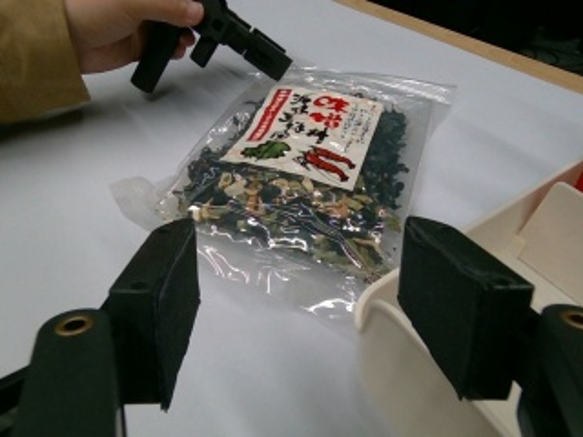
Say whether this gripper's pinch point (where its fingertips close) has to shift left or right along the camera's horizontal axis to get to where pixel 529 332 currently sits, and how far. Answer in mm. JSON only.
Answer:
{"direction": "right", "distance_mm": 41}

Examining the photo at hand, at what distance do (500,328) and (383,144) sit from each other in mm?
248

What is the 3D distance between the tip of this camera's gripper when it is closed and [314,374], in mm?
122

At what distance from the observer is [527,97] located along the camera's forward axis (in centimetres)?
38.1

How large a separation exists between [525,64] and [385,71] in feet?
0.547

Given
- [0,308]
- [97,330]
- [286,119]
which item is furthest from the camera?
[286,119]

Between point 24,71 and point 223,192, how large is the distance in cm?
20.1

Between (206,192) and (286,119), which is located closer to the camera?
(206,192)

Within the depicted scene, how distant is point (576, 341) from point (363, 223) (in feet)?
0.625

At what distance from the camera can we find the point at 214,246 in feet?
0.818

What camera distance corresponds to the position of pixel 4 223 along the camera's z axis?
0.937 feet

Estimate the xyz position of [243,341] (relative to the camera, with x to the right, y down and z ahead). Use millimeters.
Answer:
(-27, 69, 221)

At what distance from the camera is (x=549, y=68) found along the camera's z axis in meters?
0.454

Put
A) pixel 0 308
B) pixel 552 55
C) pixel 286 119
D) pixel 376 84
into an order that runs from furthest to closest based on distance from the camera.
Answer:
pixel 552 55, pixel 376 84, pixel 286 119, pixel 0 308

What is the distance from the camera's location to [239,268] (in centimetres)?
24.1

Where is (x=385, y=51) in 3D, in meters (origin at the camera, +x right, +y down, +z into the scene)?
(0.105, -0.188, 0.451)

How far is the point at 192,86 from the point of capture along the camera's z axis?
0.413 meters

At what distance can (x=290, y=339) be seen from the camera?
0.725ft

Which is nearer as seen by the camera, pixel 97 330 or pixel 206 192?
pixel 97 330

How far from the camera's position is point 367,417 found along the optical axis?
19.3 centimetres

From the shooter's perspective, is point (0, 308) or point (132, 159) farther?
point (132, 159)

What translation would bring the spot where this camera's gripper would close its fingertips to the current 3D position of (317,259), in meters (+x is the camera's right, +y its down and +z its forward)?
(0.014, 0.018, 0.127)

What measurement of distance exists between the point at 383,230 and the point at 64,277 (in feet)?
0.687

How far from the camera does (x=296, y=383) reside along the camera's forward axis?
0.205 m

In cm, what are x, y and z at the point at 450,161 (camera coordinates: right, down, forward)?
(12.6, -4.6, 32.2)

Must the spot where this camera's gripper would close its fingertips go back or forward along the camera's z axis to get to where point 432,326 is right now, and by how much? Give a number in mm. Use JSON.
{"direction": "back", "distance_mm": 26}

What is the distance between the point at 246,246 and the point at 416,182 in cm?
14.3
